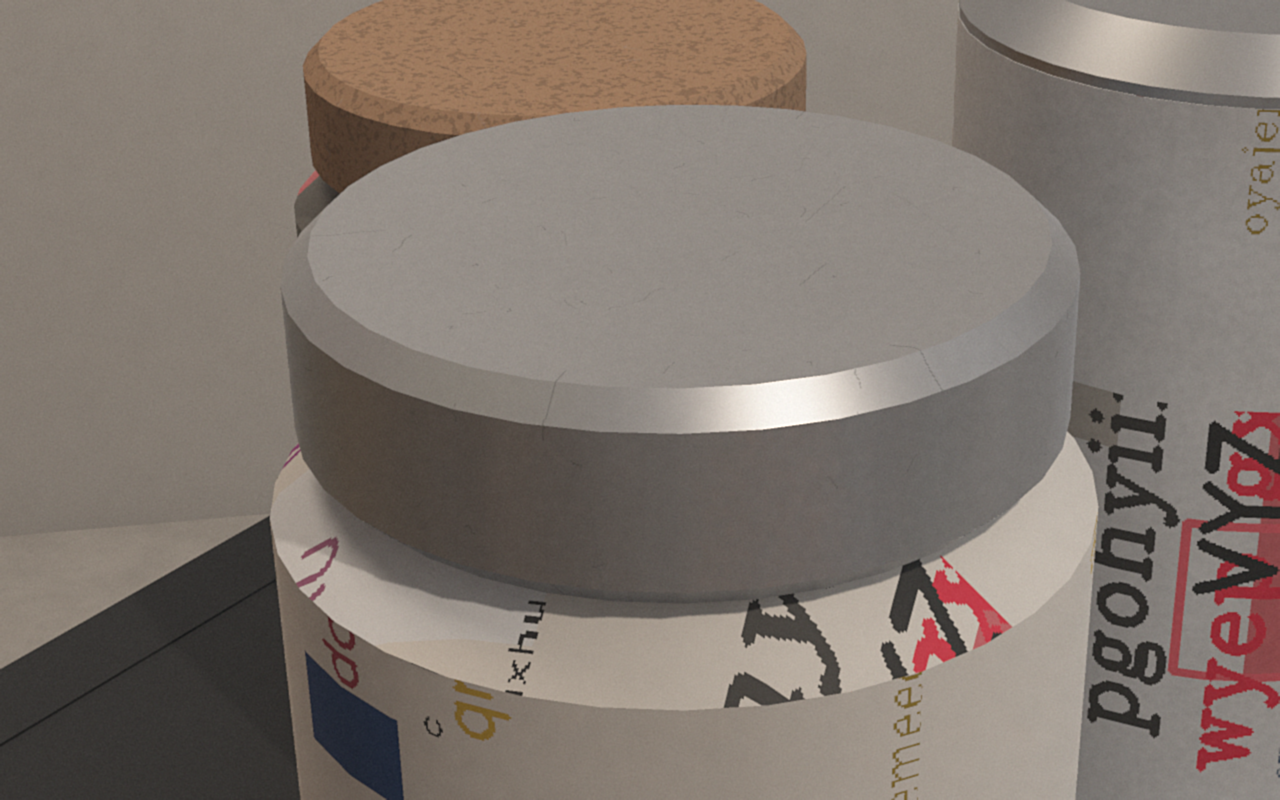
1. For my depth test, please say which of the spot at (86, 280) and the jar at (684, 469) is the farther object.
The spot at (86, 280).
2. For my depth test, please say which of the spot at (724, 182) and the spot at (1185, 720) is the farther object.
The spot at (1185, 720).
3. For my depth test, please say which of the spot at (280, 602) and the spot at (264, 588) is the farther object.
The spot at (264, 588).
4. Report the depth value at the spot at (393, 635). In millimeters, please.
146 millimeters.
